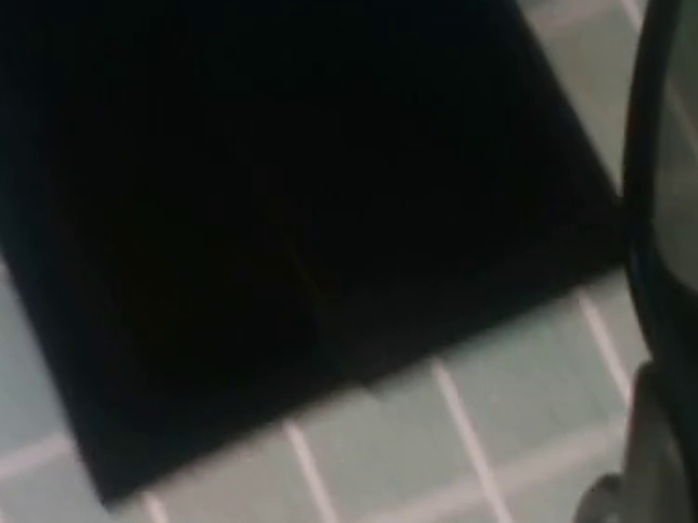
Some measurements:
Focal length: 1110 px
Input: Looking at this photo, what's the depth of pixel (x=522, y=358)? In millimetres, please. Number only.
Output: 276
Input: Looking at this photo, what's the depth of pixel (x=444, y=49)? In millimetres, please. Number only.
Output: 259
Input: Looking at this photo, what's the depth of pixel (x=535, y=327)? In millimetres, please. Number only.
Output: 277
Input: Looking at this photo, what's the depth of pixel (x=134, y=108)? In millimetres, please. Number only.
Output: 257
Input: Looking at this photo, what's the depth of pixel (x=177, y=180)? In millimetres, please. Number only.
Output: 256
Input: Looking at this photo, what's the depth of pixel (x=331, y=104)? In millimetres, please. Number only.
Output: 258
